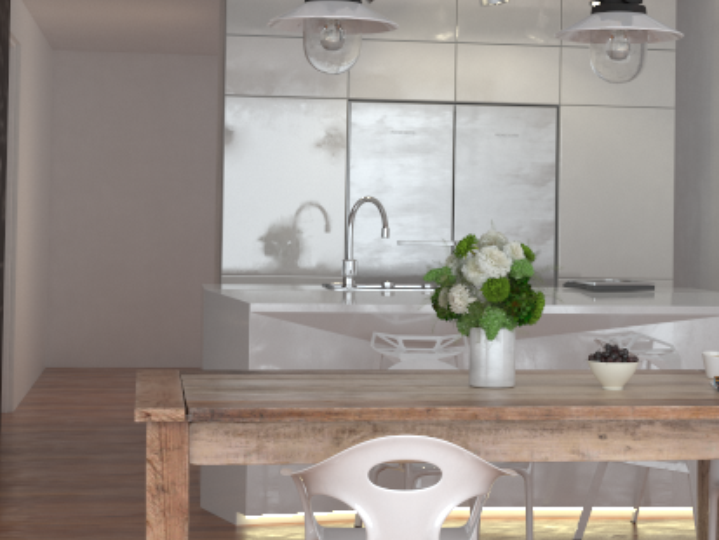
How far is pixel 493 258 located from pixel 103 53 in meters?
8.55

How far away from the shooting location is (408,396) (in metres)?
4.12

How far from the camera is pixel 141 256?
12.4 metres

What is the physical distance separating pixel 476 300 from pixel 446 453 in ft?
2.55

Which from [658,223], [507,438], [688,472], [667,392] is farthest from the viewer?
[658,223]

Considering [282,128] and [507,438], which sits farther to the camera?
[282,128]

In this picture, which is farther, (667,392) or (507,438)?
(667,392)

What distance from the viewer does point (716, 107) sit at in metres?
8.27

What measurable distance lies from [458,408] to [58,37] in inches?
320

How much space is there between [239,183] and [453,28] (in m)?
1.38

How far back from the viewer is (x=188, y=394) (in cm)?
410

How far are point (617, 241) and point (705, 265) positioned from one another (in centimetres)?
62

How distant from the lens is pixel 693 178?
28.3 ft

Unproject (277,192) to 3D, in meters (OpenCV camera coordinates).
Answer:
(-0.42, -0.40, 7.92)

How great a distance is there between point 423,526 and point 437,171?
14.9 feet

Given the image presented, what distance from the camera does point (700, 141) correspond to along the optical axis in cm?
852

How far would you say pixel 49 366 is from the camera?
40.5 feet

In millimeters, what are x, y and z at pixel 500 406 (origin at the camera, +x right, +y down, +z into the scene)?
(357, 344, 3914)

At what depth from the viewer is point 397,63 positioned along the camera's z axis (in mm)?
7973

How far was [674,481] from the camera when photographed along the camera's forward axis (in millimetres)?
6267

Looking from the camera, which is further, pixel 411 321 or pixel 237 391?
pixel 411 321

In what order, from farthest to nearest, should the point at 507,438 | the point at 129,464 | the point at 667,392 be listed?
1. the point at 129,464
2. the point at 667,392
3. the point at 507,438

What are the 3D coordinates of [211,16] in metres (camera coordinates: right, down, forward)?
(-0.96, -1.65, 10.01)
